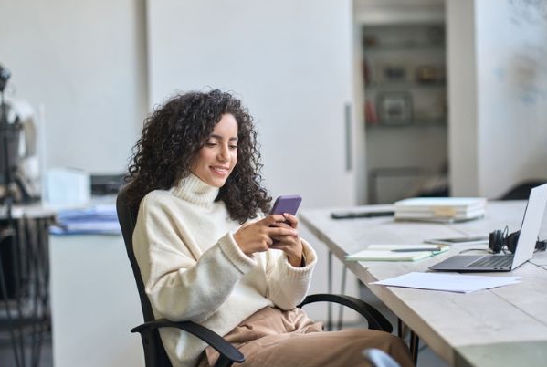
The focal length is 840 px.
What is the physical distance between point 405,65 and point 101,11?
11.9ft

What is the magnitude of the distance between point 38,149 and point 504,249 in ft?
9.15

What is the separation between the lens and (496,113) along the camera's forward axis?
4.54m

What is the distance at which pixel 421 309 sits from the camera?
1.45 metres

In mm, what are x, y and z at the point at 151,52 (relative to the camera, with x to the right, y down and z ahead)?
(-642, -688, 4412)

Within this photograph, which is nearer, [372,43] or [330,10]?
[330,10]

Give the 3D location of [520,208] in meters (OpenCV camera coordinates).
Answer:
(0.96, 0.10, 3.25)

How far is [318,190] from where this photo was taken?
14.7 ft

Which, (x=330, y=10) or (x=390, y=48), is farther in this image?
(x=390, y=48)

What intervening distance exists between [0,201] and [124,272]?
102cm

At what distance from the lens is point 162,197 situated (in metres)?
1.87

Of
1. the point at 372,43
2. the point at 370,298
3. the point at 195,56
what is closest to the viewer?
the point at 195,56

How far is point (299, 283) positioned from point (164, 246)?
0.33 metres

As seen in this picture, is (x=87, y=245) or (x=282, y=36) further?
(x=282, y=36)

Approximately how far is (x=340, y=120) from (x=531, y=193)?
2758mm

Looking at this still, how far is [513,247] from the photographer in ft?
6.75

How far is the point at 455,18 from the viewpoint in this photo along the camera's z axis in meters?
4.84

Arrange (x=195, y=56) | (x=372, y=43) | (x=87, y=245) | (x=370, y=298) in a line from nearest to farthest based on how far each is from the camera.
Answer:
1. (x=87, y=245)
2. (x=195, y=56)
3. (x=370, y=298)
4. (x=372, y=43)

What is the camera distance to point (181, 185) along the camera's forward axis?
1916 mm

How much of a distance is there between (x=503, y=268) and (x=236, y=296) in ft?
1.92

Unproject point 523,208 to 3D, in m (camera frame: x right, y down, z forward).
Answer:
(0.97, 0.10, 3.24)

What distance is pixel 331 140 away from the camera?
4.48 meters

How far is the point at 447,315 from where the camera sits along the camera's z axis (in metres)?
1.39
